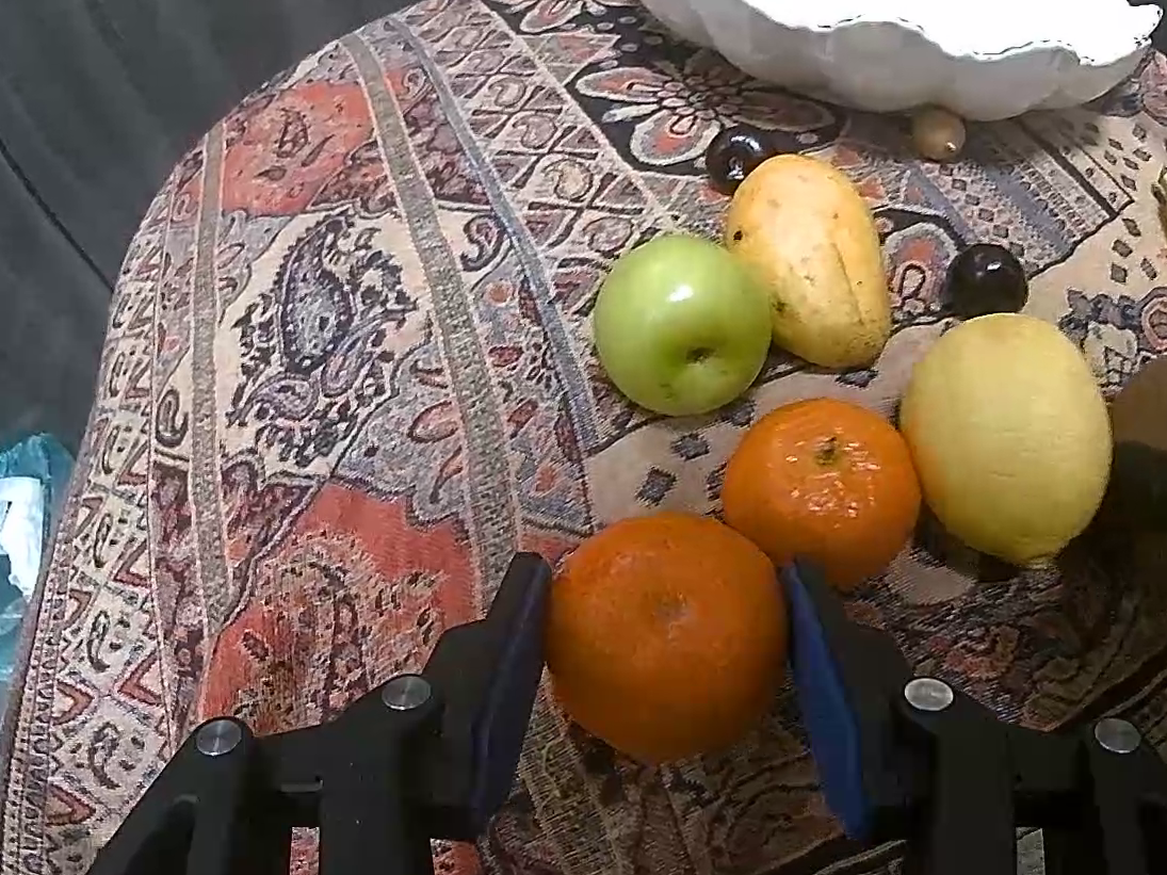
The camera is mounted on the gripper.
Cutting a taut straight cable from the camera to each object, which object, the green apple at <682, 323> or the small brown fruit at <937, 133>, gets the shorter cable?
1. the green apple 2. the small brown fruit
1
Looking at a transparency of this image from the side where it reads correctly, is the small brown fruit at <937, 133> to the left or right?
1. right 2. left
1
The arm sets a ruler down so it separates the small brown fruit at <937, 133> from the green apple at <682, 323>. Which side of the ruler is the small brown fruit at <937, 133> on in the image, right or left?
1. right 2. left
1
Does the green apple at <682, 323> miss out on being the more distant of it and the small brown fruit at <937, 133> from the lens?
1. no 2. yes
2
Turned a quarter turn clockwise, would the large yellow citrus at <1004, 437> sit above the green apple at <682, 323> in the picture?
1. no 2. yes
1
